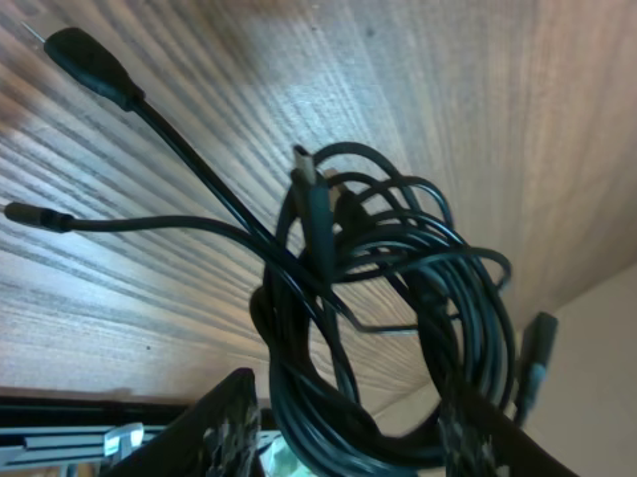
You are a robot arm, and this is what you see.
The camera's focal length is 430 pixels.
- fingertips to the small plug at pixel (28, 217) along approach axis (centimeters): 7.0
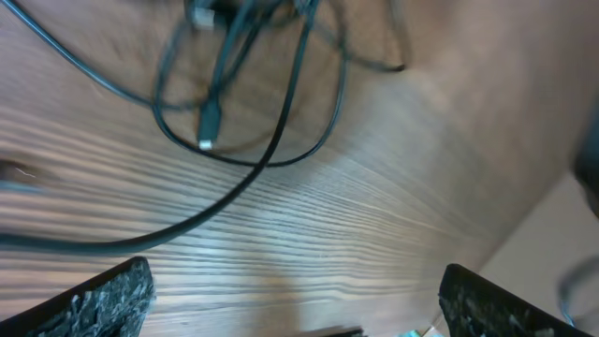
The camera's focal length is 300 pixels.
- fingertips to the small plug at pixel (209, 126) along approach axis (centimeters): 10.4
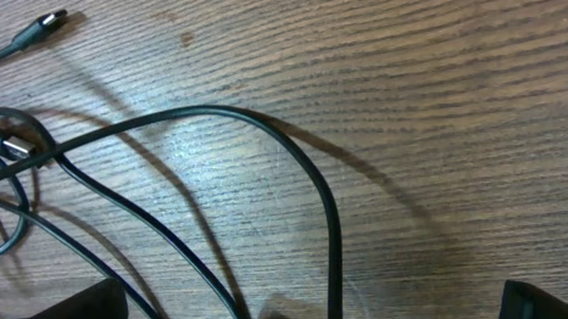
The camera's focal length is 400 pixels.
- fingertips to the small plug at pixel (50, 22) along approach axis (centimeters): 9.2
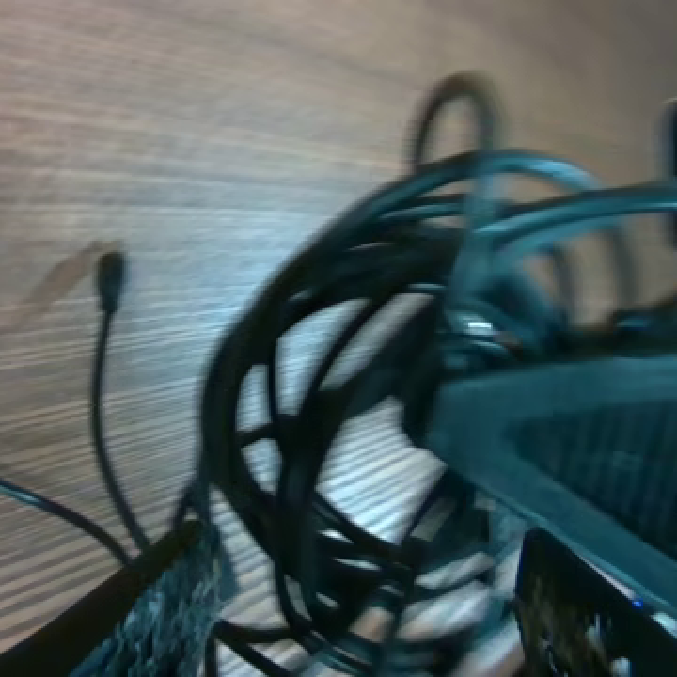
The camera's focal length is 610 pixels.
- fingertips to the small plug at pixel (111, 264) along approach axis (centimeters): 12.7
